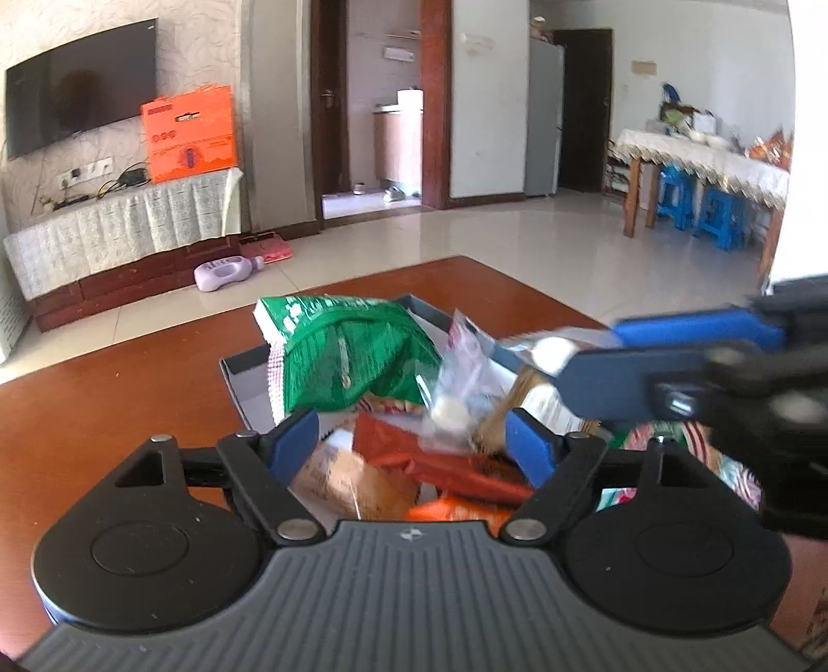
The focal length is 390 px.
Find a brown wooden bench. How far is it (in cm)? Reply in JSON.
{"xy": [104, 414], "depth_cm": 24.7}
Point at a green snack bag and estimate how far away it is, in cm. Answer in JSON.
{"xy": [347, 352], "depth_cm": 22.2}
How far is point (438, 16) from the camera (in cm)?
208.7
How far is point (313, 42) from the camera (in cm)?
172.6
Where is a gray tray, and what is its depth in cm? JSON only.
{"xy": [233, 365], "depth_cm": 25.3}
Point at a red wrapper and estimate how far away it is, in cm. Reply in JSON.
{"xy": [440, 460], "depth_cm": 16.5}
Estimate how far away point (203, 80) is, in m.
1.550
